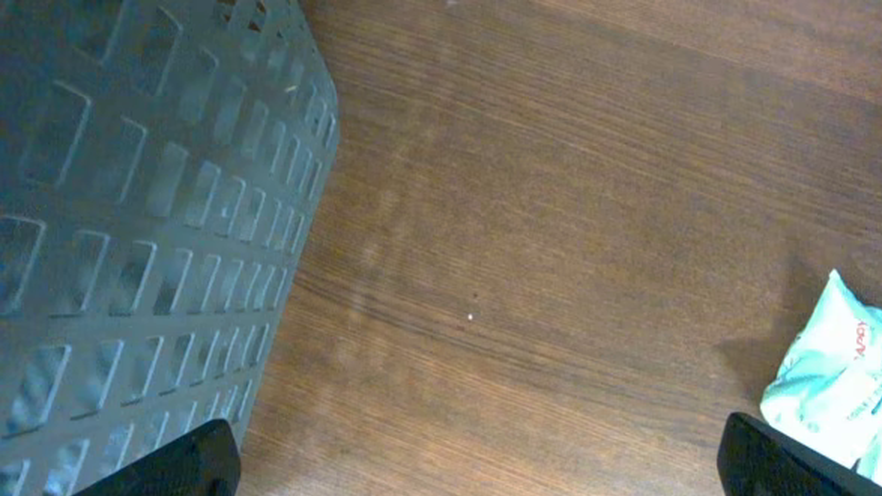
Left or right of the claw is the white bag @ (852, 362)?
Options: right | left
right
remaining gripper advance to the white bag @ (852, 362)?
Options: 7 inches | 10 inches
7 inches
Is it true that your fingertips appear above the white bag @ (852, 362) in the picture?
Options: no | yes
no
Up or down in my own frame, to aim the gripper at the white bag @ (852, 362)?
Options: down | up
down
